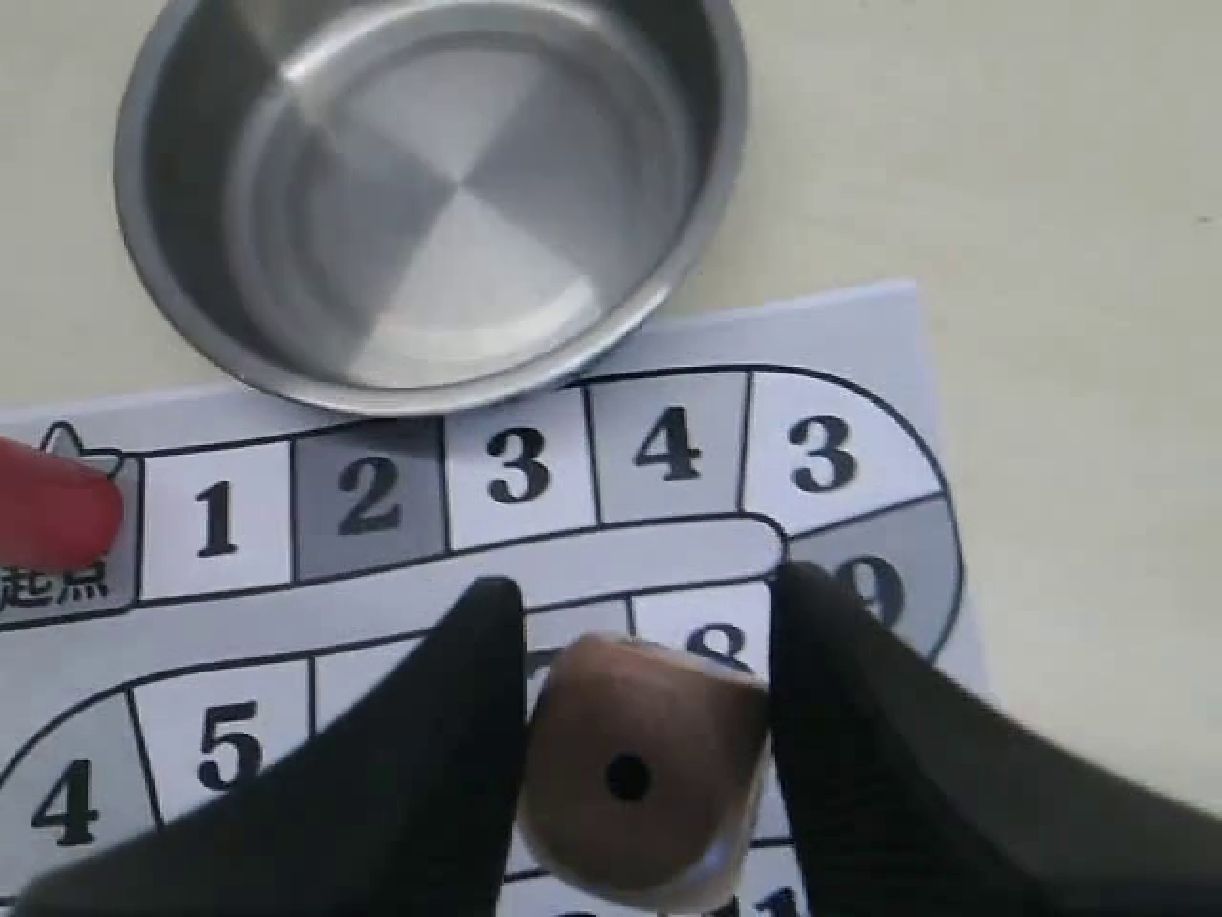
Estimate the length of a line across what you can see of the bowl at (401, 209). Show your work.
Physical span ≈ 17.0 cm
Opposite edges: (117, 208), (724, 208)
Span in pixels = 724 - 117 = 607 px
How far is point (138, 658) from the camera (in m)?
0.278
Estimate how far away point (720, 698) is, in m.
0.110
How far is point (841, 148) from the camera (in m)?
0.303
